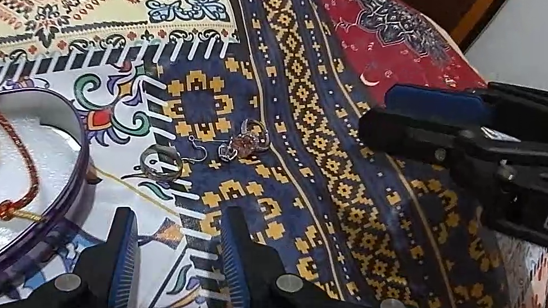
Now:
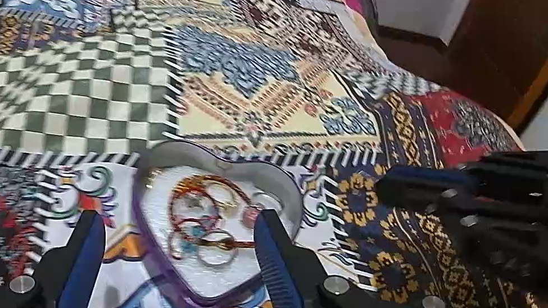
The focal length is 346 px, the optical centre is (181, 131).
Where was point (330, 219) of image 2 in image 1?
[151, 133]
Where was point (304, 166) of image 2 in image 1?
[113, 64]
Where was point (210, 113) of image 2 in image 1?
[0, 15]
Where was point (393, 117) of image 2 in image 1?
[262, 2]
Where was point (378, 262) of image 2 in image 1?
[220, 195]
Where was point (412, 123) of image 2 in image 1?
[292, 9]
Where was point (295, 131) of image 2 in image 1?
[101, 21]
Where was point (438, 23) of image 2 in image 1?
out of view
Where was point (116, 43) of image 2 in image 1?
out of view
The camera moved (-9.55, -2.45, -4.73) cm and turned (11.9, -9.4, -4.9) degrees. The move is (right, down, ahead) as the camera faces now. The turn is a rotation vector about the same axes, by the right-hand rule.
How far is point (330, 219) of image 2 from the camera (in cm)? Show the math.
In image 1: (151, 133)
Lens distortion: too large to triangulate
Depth ≈ 22.9 cm
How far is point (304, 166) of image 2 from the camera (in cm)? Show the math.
In image 1: (113, 64)
Lens distortion: too large to triangulate
Depth ≈ 24.2 cm
